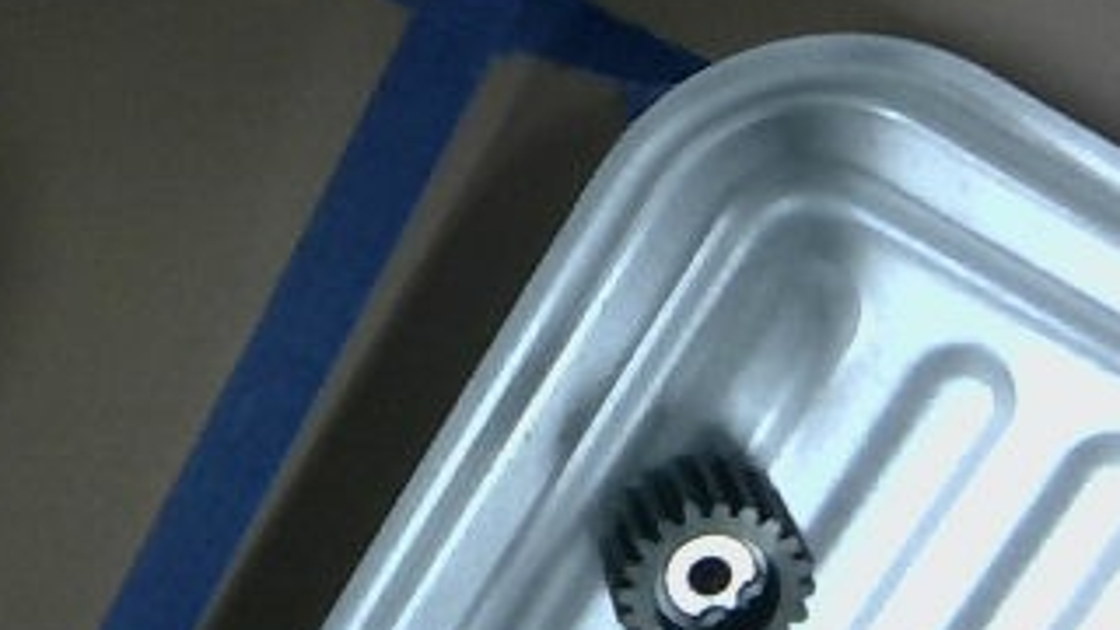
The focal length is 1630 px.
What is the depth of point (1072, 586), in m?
0.182
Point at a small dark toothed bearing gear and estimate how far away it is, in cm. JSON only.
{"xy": [712, 575], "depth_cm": 17.4}
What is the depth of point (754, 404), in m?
0.179
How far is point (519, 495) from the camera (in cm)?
18.1
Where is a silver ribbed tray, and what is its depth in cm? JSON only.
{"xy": [1062, 414], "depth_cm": 17.8}
